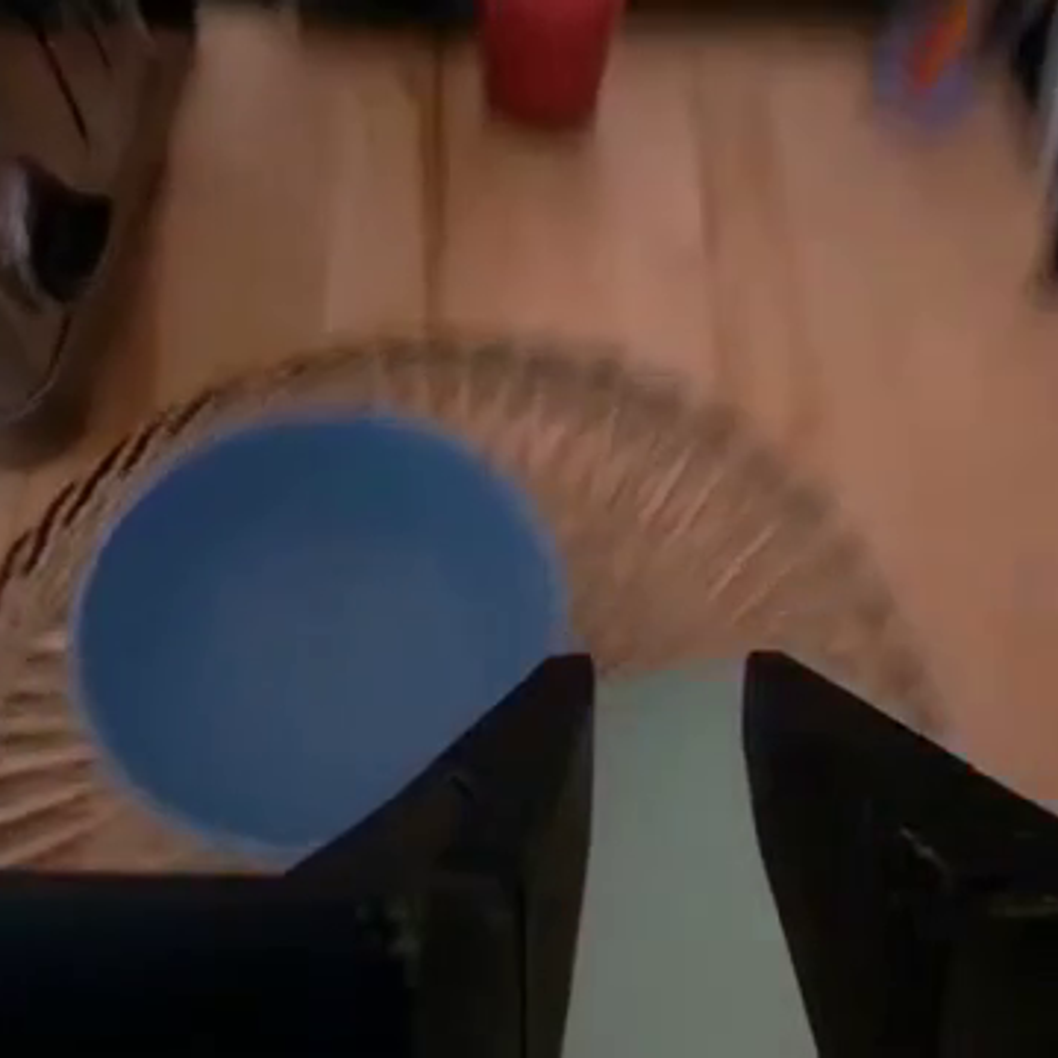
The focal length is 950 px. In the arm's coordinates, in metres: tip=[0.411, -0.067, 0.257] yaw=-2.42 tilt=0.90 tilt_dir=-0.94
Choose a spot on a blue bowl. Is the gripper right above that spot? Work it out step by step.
Blue bowl: pixel (318, 606)
Going straight down, the gripper lands at: (549, 976)
Gap right in the picture ~ -0.089 m
Gap up in the picture ~ 0.117 m
Picture right, in the arm's axes = (cos(yaw), sin(yaw)) = (cos(-2.42), sin(-2.42)) = (-0.751, -0.661)
Picture up, in the arm's axes = (-sin(yaw), cos(yaw)) = (0.661, -0.751)
Move = gap right * picture right + gap up * picture up = -0.089 * (-0.751, -0.661) + 0.117 * (0.661, -0.751) = (0.144, -0.029) m
New position = tip + move = (0.411, -0.067) + (0.144, -0.029) = (0.555, -0.096) m
Distance to move = sqrt(0.144**2 + (-0.029)**2) = 0.147 m
Lined up (within 0.02 m)? 0.147 >= 0.02, so no
